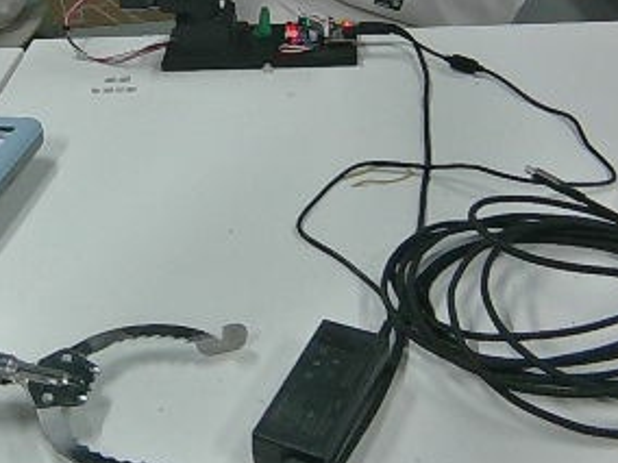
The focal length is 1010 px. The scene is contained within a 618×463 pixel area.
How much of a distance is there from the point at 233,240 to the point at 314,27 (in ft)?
1.13

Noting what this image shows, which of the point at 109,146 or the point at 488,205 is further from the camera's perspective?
the point at 109,146

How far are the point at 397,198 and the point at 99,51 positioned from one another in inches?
16.53

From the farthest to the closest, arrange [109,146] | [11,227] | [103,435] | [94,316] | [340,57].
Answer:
[340,57] > [109,146] > [11,227] > [94,316] > [103,435]

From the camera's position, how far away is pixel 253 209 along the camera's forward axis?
806 mm

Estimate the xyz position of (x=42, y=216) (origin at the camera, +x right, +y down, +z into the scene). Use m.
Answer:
(-0.216, -0.012, 0.808)

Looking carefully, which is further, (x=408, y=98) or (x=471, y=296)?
(x=408, y=98)

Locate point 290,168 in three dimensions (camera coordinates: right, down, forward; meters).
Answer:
(-0.016, -0.053, 0.856)

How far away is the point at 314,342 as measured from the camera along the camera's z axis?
0.63 metres

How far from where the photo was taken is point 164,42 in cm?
106.7

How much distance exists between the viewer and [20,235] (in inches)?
30.94

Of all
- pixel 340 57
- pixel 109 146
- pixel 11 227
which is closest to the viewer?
pixel 11 227

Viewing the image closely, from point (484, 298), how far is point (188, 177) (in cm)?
27.8

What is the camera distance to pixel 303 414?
1.921 ft

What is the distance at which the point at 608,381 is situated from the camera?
0.63 metres

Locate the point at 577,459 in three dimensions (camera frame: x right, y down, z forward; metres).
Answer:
(0.148, 0.127, 0.597)

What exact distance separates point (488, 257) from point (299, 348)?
157mm

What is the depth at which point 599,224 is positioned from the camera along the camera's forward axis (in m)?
0.75

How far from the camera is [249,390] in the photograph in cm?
64.2

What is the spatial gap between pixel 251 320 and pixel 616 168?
0.34m

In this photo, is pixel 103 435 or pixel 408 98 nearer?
pixel 103 435

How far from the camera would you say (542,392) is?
632mm

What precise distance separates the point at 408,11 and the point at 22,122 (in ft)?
1.79
